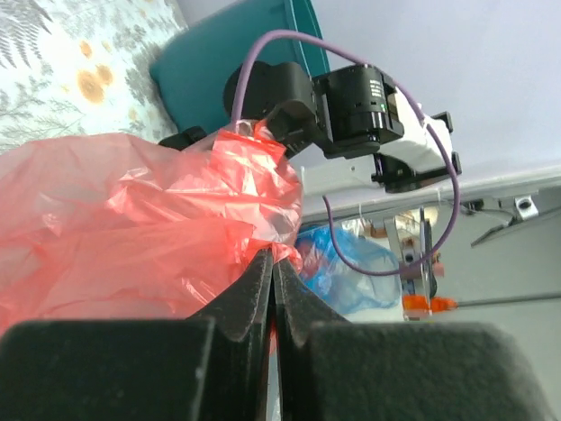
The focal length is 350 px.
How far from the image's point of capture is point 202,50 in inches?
22.37

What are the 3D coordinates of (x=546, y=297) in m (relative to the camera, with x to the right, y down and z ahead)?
(2.281, 0.742, 3.014)

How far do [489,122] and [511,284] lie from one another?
9.617 ft

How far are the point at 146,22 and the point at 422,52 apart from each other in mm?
559

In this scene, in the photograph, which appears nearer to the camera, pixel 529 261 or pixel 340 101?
pixel 340 101

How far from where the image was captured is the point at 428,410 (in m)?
0.03

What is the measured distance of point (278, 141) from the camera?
1.103 feet

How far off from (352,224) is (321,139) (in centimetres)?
81.1

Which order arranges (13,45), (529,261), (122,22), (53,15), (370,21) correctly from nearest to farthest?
(13,45)
(53,15)
(122,22)
(370,21)
(529,261)

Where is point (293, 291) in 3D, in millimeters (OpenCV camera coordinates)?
(3, 22, 96)

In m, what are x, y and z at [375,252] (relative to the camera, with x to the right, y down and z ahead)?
(0.291, 0.129, 1.080)

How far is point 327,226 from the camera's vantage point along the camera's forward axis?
1.06 metres

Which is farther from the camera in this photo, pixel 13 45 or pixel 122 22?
pixel 122 22

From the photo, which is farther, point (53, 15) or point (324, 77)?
point (53, 15)

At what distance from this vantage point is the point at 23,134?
374mm

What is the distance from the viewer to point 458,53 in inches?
29.47

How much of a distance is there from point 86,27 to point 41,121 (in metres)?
0.17

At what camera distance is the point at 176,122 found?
639 millimetres

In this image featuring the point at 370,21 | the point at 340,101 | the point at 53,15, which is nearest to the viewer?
the point at 340,101

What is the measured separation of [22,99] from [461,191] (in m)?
0.85

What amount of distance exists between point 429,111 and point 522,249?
3049 millimetres

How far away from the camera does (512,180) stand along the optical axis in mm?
788

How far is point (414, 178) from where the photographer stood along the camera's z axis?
0.53 metres
